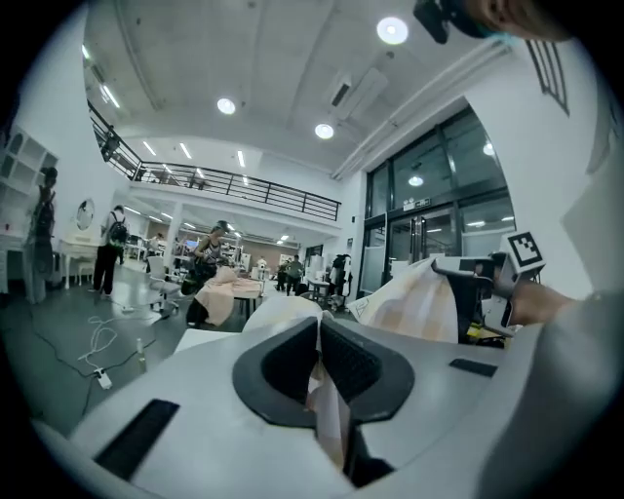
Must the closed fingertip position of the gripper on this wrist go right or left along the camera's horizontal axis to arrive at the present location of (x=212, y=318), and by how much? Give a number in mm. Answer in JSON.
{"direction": "left", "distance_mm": 1084}

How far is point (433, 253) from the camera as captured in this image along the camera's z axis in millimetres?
2253

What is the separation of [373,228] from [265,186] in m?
3.65

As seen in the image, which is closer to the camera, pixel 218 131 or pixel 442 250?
pixel 442 250

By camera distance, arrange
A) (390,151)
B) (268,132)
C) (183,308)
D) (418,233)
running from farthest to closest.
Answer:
(268,132) → (390,151) → (418,233) → (183,308)

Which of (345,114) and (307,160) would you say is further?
(307,160)

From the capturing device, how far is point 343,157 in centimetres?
526.3

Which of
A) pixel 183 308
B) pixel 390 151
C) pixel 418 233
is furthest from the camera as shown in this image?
pixel 390 151

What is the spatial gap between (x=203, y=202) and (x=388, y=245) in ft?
17.20

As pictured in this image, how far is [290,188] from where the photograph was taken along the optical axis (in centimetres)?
473.2

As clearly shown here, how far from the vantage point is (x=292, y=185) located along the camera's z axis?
4.90m

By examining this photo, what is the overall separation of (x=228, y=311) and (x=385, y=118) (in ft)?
17.91

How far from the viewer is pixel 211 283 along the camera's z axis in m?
1.41

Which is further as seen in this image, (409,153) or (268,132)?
(268,132)

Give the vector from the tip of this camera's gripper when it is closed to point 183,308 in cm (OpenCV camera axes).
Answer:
(-239.6, 105.5, 191.1)

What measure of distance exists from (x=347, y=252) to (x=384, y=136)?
3.51 m

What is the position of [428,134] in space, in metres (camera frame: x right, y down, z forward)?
(2.674, -2.699, 2.440)

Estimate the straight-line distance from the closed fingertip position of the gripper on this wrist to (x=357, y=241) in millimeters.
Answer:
4246

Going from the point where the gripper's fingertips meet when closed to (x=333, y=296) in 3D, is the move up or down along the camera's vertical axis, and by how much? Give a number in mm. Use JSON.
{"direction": "down", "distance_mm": 1344}

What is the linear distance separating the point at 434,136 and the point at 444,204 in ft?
6.01

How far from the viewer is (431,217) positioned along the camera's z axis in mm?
2382

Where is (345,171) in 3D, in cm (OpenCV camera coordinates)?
(106.7, -273.3, 484.6)

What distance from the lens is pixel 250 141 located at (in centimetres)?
417.5

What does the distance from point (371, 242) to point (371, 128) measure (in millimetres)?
3492

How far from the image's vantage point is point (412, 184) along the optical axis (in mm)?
2978

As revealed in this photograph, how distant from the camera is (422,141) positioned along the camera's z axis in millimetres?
2663

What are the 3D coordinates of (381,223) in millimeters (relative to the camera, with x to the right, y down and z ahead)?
(1748, -633, 3679)
